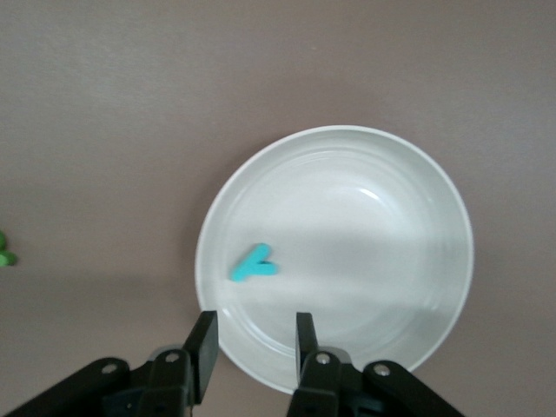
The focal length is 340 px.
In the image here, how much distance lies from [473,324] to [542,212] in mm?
108

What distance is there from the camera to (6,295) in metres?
0.240

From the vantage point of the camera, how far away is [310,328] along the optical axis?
0.140m

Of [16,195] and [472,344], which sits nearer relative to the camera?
[16,195]

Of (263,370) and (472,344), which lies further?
(472,344)

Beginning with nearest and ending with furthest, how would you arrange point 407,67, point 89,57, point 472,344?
1. point 89,57
2. point 407,67
3. point 472,344

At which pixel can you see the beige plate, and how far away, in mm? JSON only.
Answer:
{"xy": [417, 261], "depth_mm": 258}

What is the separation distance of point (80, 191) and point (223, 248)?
0.356 feet

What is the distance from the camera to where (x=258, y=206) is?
0.789 feet

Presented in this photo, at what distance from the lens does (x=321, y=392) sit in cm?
9.4

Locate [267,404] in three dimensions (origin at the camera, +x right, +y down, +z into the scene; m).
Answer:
(-0.011, 0.158, 0.271)

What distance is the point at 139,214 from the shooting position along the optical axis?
241 mm

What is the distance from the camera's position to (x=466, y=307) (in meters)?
0.276

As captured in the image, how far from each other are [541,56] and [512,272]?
0.558ft

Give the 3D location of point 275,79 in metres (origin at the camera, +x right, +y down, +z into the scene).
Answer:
(-0.003, -0.092, 0.237)

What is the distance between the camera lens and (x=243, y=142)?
24.1 centimetres

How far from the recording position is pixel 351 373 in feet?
0.382

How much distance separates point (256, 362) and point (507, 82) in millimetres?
285
